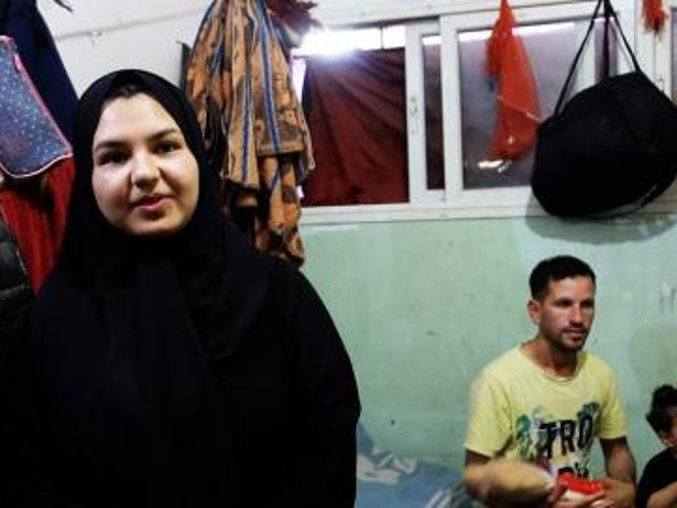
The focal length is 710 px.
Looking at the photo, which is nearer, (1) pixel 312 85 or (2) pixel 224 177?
(2) pixel 224 177

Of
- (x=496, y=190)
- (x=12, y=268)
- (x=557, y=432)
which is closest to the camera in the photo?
(x=12, y=268)

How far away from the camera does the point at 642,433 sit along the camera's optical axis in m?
2.69

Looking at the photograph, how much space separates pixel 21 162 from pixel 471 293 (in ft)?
5.97

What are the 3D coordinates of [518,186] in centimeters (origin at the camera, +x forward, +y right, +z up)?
(281, 71, 27)

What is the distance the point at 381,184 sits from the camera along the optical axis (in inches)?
118

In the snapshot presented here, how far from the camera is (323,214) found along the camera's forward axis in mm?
2986

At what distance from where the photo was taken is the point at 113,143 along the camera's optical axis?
1.06m

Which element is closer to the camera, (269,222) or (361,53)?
(269,222)

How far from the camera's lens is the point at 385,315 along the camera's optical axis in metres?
2.93

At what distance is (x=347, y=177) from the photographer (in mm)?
3009

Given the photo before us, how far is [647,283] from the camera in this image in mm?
2678

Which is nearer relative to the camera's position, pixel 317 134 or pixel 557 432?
pixel 557 432

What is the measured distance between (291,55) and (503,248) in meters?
1.12

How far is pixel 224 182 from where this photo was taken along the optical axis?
2194mm

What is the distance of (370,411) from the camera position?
9.73ft

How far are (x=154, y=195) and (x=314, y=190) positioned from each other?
2.02m

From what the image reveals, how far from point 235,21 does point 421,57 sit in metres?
0.92

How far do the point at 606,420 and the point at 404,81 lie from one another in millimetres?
1556

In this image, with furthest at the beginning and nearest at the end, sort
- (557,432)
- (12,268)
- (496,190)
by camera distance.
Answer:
(496,190) → (557,432) → (12,268)

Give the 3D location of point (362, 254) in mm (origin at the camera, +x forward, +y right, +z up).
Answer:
(2938, 100, 0)

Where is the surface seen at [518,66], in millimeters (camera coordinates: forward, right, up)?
(2680, 676, 705)

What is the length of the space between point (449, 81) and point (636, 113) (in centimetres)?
74
